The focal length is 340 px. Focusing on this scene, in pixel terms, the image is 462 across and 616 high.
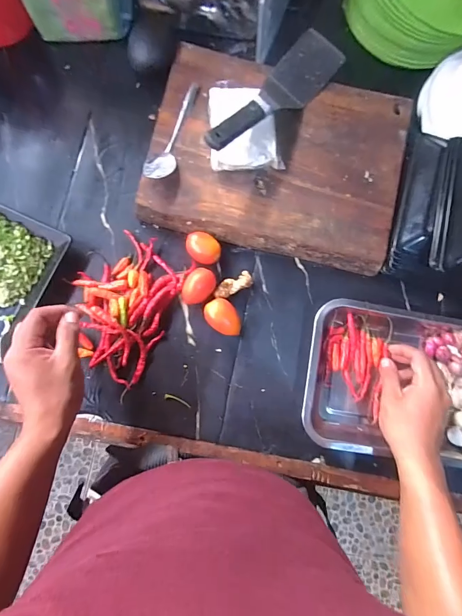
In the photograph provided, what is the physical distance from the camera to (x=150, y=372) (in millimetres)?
494

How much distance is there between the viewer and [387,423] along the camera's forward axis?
435 millimetres

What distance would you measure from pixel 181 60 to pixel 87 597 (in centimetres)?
62.0

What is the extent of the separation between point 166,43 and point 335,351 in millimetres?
526

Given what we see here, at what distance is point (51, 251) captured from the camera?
492mm

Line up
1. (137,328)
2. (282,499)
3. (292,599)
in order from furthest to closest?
1. (137,328)
2. (282,499)
3. (292,599)

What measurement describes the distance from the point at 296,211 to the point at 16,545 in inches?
19.90

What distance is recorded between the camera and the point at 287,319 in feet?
1.690

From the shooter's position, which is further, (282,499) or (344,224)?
(344,224)

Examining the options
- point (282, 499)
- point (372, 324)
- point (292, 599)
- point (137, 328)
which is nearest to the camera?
point (292, 599)

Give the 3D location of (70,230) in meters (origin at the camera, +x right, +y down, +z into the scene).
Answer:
(-0.234, -0.112, 0.502)

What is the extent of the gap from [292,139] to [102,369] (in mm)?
433

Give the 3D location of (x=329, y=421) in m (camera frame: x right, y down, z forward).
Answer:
(0.142, 0.165, 0.498)

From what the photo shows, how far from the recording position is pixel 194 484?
0.332 meters

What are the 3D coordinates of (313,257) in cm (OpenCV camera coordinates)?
(12.4, -7.6, 51.9)

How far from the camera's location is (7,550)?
1.046 ft

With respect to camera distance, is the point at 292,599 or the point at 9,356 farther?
the point at 9,356

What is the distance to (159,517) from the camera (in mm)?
276

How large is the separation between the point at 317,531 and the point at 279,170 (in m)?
0.447

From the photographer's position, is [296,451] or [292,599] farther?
[296,451]

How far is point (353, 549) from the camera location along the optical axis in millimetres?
1247

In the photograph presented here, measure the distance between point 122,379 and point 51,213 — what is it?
10.34 inches

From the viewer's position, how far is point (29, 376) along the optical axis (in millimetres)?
358
